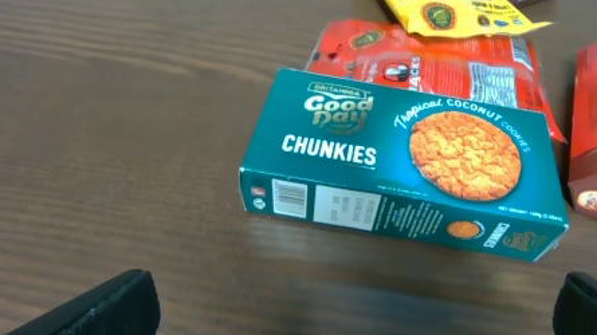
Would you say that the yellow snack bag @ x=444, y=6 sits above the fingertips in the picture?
yes
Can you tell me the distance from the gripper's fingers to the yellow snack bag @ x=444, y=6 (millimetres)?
286 mm
